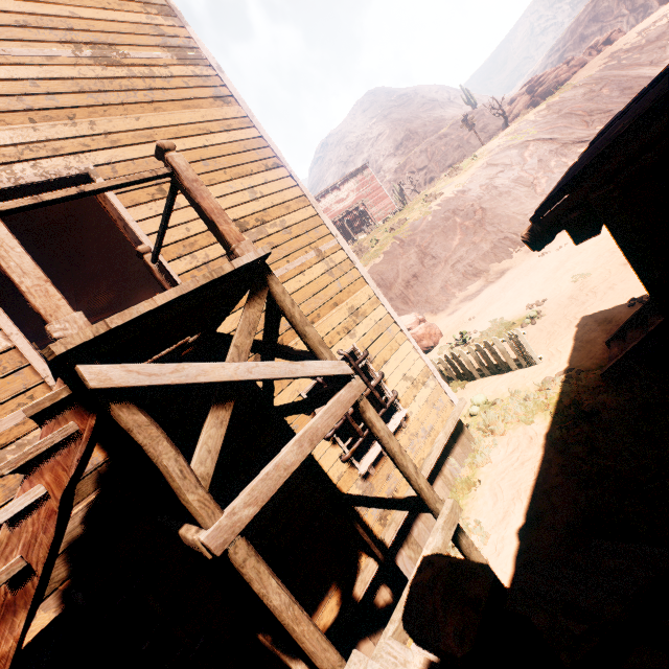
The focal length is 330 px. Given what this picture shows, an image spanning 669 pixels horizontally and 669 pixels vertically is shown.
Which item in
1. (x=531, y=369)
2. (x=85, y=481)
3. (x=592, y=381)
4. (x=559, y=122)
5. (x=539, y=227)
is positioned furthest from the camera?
(x=559, y=122)

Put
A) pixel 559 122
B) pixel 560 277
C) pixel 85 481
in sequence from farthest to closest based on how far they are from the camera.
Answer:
pixel 559 122
pixel 560 277
pixel 85 481

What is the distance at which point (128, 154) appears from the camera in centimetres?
460

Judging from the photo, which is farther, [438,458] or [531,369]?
[531,369]

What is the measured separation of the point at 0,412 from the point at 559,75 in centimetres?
4952

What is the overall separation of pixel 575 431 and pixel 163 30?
9.61m

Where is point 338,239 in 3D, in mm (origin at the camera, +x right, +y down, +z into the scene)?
(69, -1791, 6332)

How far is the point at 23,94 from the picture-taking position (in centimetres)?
410

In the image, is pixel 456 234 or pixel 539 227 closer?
pixel 539 227

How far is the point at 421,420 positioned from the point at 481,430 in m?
1.79

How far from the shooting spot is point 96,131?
14.6 feet

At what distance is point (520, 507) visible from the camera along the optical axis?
5000 mm

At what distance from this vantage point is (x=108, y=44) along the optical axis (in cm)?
499

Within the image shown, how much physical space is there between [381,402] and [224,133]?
525 centimetres

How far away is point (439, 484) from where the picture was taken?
233 inches

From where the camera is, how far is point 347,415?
500cm

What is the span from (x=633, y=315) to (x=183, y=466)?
7968 millimetres

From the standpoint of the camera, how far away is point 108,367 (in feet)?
6.30

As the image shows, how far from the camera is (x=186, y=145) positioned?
517cm

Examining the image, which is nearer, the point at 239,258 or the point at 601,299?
the point at 239,258

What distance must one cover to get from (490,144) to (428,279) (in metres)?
14.7

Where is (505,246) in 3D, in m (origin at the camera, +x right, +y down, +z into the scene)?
(9.80, -5.06, 19.17)

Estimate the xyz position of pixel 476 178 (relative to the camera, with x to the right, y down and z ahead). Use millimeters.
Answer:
(9666, -10665, 22828)
